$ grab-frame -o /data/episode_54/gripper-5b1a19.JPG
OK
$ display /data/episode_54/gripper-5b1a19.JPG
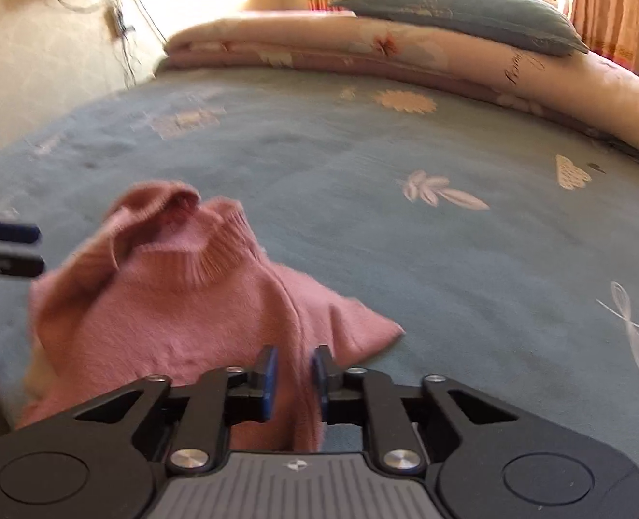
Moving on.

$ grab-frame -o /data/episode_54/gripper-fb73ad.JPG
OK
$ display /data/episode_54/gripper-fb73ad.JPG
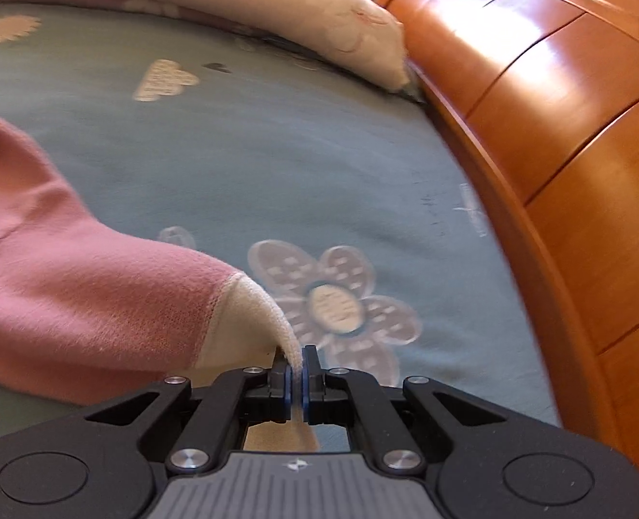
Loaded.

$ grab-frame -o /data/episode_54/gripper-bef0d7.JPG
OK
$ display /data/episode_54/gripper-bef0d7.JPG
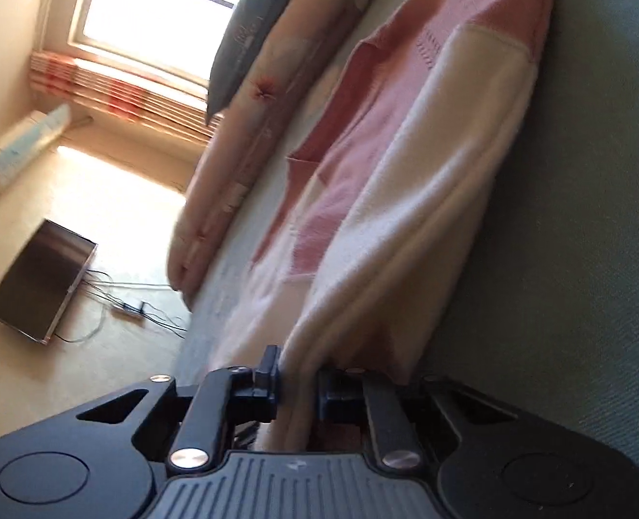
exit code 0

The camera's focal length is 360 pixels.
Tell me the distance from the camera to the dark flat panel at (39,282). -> About 59.6 in.
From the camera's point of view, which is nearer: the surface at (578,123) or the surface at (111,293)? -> The surface at (578,123).
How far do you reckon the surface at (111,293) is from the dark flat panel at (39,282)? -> About 17.8 in.
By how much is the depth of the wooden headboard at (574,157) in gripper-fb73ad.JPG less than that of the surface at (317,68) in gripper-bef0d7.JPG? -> 13.4 in.
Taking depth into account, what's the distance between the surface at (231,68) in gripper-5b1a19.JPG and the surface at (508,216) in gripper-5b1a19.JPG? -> About 41.8 in.
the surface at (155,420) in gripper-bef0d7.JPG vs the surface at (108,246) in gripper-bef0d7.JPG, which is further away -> The surface at (108,246) in gripper-bef0d7.JPG.
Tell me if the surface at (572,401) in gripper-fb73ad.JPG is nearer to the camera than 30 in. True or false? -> True.
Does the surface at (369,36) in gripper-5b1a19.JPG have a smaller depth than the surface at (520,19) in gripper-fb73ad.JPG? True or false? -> False.
